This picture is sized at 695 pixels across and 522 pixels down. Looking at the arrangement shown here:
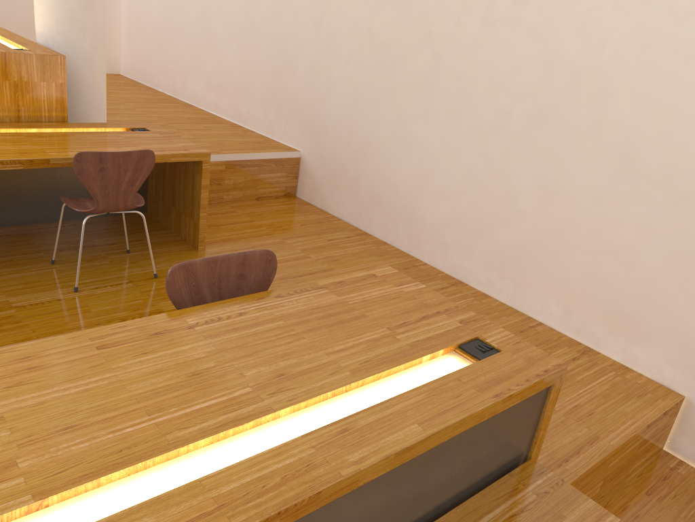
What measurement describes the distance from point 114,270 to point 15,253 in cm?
55

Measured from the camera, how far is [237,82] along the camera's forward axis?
538cm

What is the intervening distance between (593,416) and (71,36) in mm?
3732

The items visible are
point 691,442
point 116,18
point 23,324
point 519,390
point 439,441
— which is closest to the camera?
point 439,441

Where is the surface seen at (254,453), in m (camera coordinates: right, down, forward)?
(-0.19, 0.40, 1.24)

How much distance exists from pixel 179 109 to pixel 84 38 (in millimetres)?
1853

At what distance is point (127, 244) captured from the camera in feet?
11.2

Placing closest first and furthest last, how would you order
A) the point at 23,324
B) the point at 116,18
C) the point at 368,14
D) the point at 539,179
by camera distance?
the point at 23,324 < the point at 539,179 < the point at 368,14 < the point at 116,18

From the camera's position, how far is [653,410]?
8.87 feet

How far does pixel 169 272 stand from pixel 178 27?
505cm

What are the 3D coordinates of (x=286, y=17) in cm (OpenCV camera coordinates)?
(-48, -191, 472)

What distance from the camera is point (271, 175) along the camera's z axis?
4.72 meters

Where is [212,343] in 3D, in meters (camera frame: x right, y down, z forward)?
(-0.35, 0.21, 1.56)

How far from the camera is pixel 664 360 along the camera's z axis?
2.92 m

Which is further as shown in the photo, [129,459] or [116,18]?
[116,18]

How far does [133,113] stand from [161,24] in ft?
5.27

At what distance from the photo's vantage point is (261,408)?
1.34 metres

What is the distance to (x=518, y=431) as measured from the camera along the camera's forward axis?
5.59ft

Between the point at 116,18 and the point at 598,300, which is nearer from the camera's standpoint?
the point at 598,300

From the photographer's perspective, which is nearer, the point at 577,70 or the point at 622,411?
the point at 622,411

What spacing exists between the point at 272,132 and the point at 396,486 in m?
4.13

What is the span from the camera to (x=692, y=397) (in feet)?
9.33

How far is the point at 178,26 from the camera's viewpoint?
6.04m
